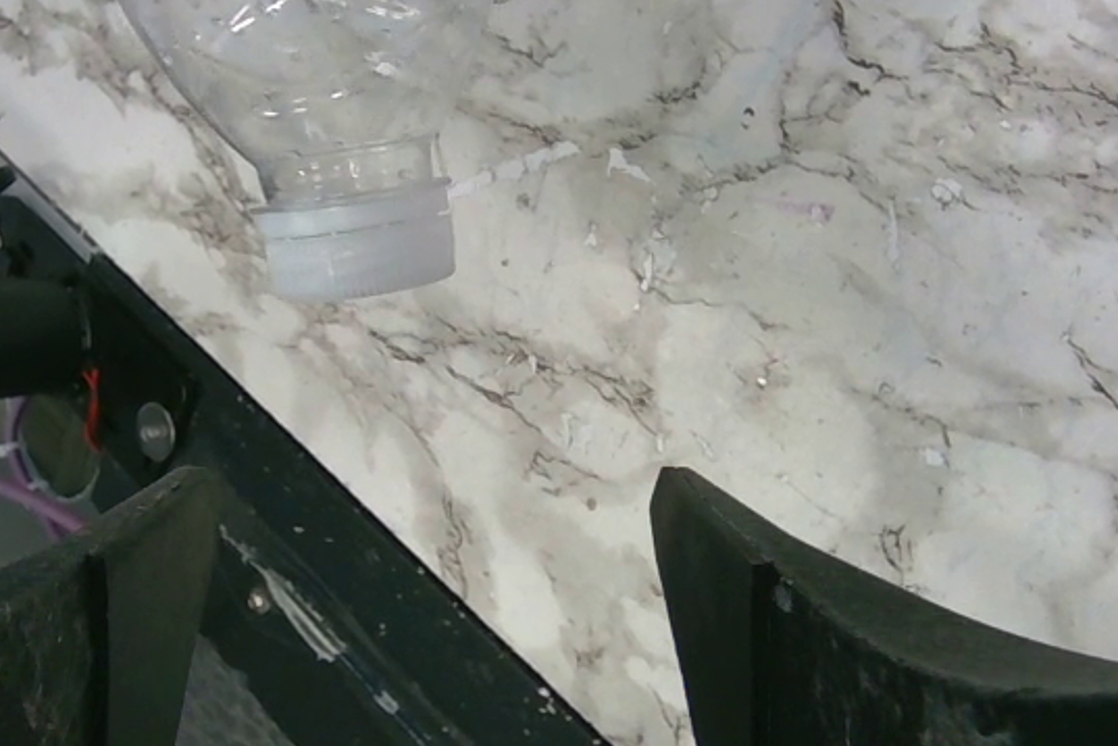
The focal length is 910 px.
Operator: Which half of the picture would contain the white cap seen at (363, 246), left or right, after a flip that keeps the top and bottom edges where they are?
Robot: right
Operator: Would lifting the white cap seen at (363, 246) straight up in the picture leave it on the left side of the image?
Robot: yes
